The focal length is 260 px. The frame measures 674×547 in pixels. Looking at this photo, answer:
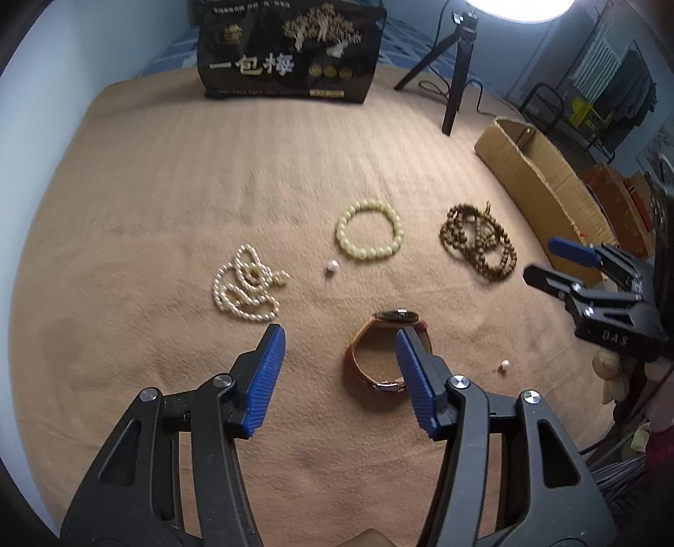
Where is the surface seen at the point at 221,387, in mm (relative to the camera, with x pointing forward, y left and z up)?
(72, 38, -40)

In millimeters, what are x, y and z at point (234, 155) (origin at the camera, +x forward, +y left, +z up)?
(231, 105, 112)

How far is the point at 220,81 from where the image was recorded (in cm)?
25.6

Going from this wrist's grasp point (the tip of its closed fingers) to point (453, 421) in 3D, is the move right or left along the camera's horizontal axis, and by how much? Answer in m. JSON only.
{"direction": "right", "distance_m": 0.035}

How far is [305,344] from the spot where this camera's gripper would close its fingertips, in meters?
0.050

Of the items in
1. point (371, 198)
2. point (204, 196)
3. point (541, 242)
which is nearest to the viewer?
point (204, 196)

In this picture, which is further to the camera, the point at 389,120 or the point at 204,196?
the point at 389,120

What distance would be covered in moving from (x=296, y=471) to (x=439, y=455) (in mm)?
107

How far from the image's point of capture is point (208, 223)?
7.68 inches

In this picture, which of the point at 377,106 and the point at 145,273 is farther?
the point at 377,106

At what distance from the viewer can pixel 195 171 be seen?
0.707 ft

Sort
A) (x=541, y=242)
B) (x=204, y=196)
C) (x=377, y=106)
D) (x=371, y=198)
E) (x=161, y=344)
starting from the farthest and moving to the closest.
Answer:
(x=377, y=106)
(x=541, y=242)
(x=371, y=198)
(x=204, y=196)
(x=161, y=344)

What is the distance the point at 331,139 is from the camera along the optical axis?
265mm

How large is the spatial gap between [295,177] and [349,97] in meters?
0.176

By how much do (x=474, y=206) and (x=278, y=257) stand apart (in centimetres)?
22.0

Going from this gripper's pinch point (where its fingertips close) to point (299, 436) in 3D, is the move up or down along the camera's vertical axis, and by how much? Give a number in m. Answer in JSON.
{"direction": "down", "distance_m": 0.078}

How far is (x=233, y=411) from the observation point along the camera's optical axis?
0.066 m

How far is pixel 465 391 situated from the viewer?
0.070 m

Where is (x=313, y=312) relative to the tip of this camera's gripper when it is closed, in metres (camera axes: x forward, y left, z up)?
(0.051, 0.017, 0.002)

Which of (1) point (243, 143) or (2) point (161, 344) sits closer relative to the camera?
(2) point (161, 344)

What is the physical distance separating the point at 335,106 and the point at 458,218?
21.8 cm

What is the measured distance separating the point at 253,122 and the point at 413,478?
1.250 ft

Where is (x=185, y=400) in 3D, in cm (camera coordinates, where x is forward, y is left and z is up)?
(6.7, 5.1, -4.5)

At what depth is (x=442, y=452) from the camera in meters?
0.150

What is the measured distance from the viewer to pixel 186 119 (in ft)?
0.815

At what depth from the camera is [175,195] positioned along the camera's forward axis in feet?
0.656

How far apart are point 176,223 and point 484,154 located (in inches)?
15.07
